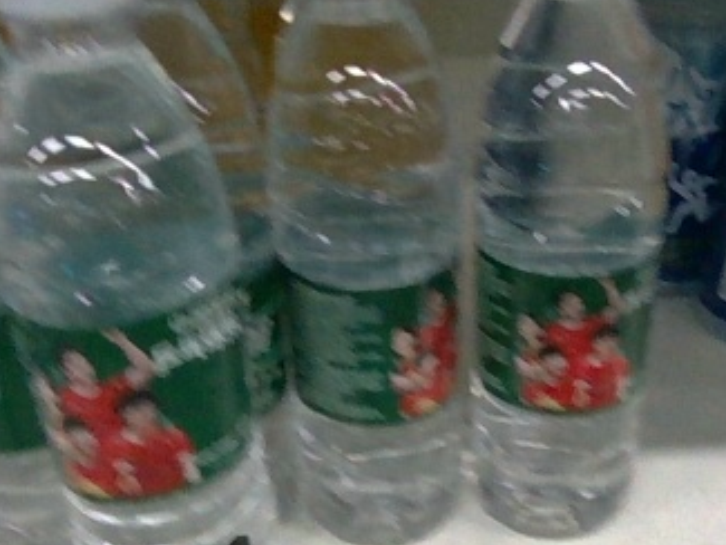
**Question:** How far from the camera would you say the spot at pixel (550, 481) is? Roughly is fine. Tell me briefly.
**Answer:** Around 0.32 m.

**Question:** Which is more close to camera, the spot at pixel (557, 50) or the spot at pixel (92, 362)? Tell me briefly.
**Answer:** It looks like the spot at pixel (92, 362) is nearer.

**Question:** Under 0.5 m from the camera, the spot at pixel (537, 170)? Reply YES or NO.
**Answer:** YES

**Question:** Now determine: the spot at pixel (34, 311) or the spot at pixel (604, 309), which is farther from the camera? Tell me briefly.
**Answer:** The spot at pixel (604, 309), by depth.

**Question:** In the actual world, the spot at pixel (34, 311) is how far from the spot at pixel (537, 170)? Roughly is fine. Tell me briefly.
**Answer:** The distance is about 0.15 m.

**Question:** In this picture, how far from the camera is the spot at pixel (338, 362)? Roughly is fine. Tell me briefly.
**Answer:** I'd say 0.30 m.

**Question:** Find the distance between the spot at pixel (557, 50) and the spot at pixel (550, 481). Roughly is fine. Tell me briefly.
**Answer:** It comes to 0.15 m.

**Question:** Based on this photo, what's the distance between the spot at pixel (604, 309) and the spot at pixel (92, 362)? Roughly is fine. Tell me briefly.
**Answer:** Around 0.16 m.

